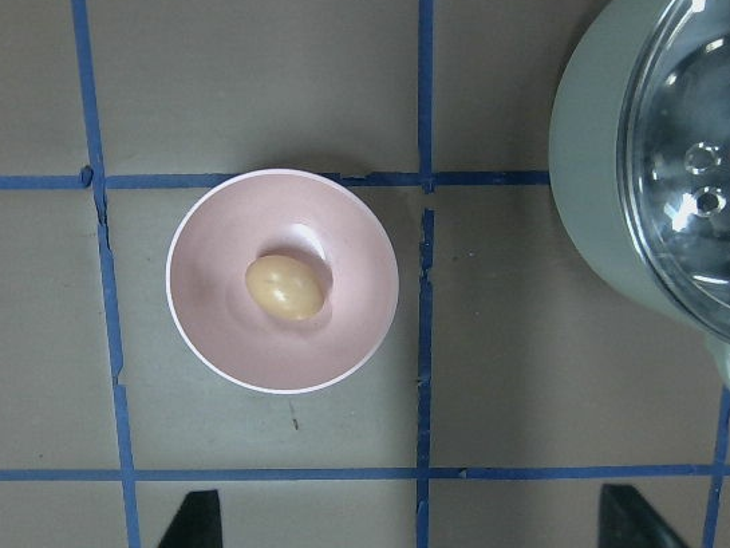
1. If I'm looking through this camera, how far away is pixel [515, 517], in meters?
0.515
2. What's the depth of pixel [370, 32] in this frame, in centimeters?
42.7
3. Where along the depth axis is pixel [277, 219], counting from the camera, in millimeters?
447
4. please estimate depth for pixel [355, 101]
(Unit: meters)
0.437
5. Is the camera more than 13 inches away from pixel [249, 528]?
yes
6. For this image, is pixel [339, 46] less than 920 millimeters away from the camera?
yes
